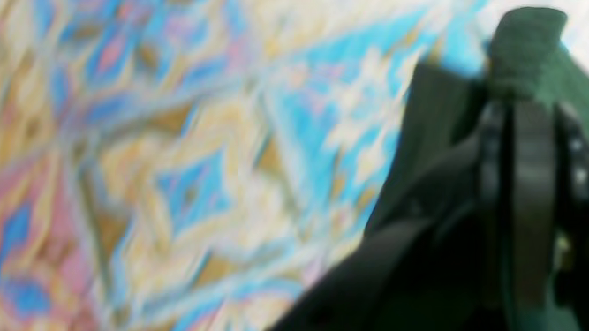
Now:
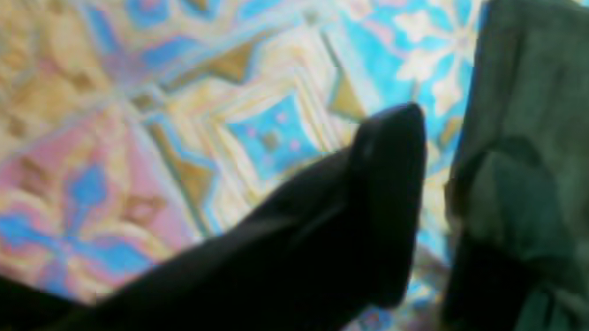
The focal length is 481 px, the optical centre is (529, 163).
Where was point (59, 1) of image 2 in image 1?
[32, 56]
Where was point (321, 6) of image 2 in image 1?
[262, 75]
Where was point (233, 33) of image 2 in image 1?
[176, 94]
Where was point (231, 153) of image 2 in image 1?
[152, 203]
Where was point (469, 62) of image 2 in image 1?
[395, 132]
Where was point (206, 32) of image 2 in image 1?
[151, 91]
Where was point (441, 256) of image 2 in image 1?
hidden
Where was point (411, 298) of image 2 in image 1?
out of view
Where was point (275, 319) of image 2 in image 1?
on the gripper
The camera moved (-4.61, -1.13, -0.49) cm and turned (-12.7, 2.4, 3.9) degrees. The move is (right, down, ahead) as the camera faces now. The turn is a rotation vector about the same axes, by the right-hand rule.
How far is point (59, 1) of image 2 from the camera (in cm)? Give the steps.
Match in image 1: (32, 56)
Lens distortion: too large to triangulate
Depth ≈ 20.1 cm
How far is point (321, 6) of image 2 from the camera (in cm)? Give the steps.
Match in image 1: (262, 75)
Lens distortion: small
Corrected for the turn = (262, 75) rotated by (12.7, -2.4, -3.9) degrees = (206, -24)
Disparity in x = 206 - 321 = -115 px
Pixels from centre = 206 - 529 = -323 px
Depth = (focal length × move right - pixels from centre × move ahead) / disparity = (481 × (-4.61) - (-323) × (-0.49)) / (-115) = (-2217.41 - 158.27) / (-115) = -2375.68 / (-115) = 20.7 cm
